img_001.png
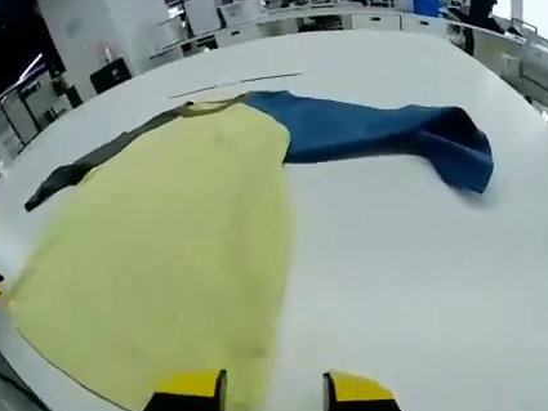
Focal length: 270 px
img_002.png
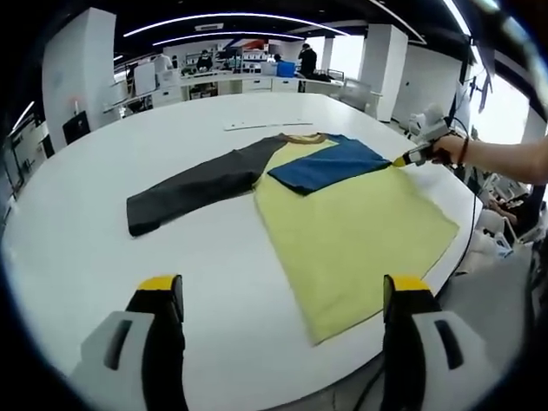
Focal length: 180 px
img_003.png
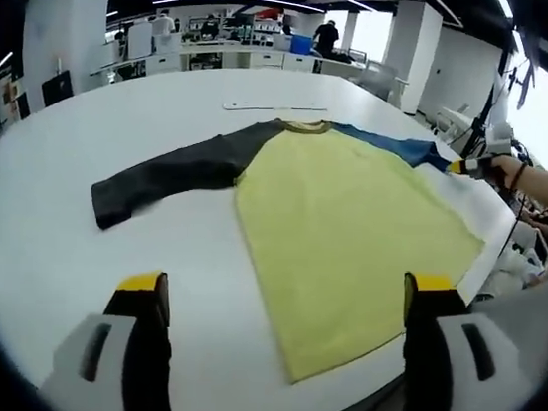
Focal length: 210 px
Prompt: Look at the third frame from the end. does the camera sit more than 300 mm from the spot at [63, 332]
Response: No.

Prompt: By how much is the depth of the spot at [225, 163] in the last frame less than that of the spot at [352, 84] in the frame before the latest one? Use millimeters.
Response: 2009 mm.

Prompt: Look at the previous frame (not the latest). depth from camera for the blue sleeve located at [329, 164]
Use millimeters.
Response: 360 mm.

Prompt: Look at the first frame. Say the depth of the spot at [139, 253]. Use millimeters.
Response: 215 mm.

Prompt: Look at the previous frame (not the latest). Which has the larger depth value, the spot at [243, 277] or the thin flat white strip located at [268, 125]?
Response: The thin flat white strip located at [268, 125].

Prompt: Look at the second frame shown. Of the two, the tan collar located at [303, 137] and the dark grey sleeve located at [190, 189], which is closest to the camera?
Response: The dark grey sleeve.

